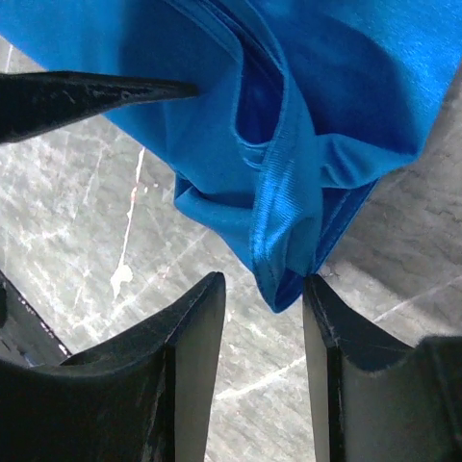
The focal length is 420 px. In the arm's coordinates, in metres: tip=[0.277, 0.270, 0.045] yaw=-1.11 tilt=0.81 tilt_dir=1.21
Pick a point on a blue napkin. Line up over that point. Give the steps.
Blue napkin: at (321, 76)
Going straight down, the gripper lands at: (263, 281)
Error right in the image ~ 0.005 m
Error up in the image ~ 0.069 m
Image right, in the arm's axes = (cos(yaw), sin(yaw)) = (cos(-1.11), sin(-1.11)) = (0.445, -0.896)
Image up, in the arm's axes = (-sin(yaw), cos(yaw)) = (0.896, 0.445)
Move = error right * image right + error up * image up = 0.005 * (0.445, -0.896) + 0.069 * (0.896, 0.445) = (0.064, 0.026) m
Goal = tip + move = (0.277, 0.270) + (0.064, 0.026) = (0.341, 0.296) m
Distance to move = sqrt(0.064**2 + 0.026**2) = 0.069 m
Lined up before the move (within 0.02 m)? 0.069 >= 0.02, so no
